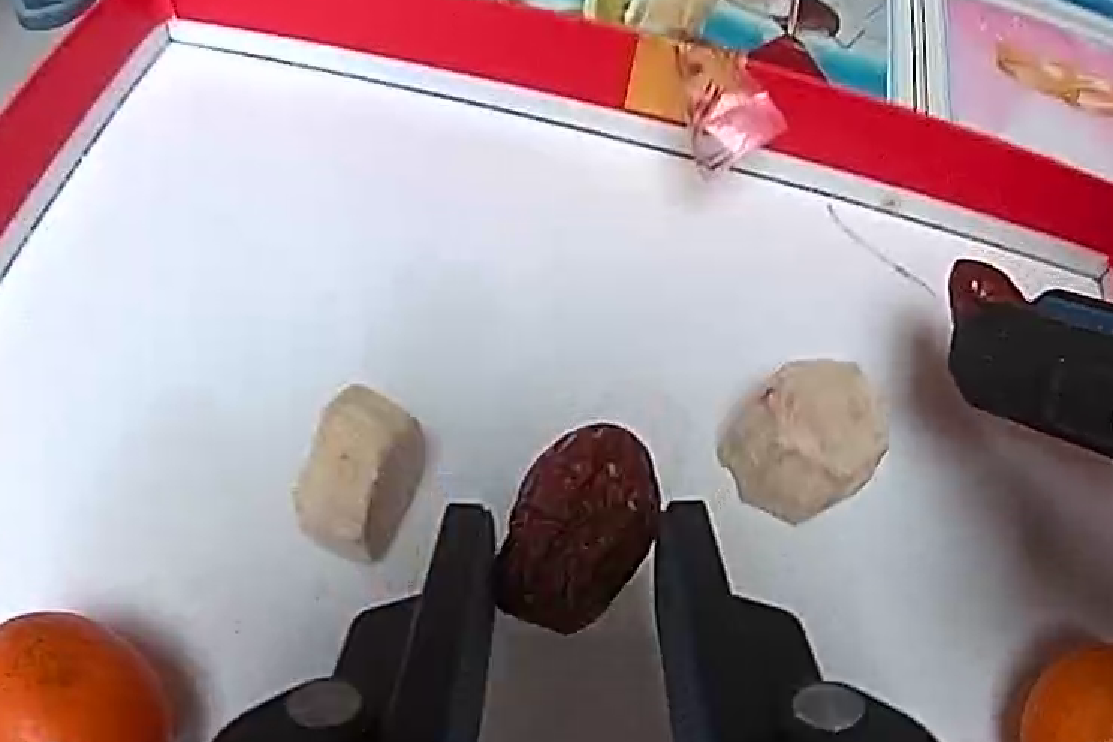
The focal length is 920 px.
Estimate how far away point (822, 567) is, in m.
0.156
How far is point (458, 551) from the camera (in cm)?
10.5
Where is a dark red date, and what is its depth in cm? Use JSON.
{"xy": [582, 548], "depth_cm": 11.5}
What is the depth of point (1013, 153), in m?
0.190
